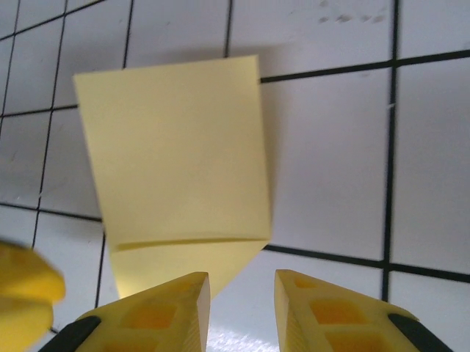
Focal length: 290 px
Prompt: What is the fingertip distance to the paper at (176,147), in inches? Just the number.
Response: 3.8

